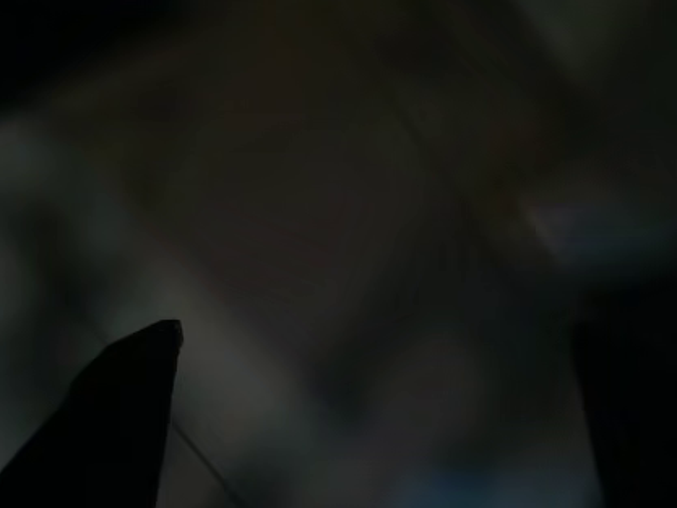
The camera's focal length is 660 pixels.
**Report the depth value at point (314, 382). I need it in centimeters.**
84.4

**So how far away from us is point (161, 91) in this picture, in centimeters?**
86.1

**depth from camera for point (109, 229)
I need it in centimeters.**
81.1

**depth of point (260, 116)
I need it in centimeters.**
91.2

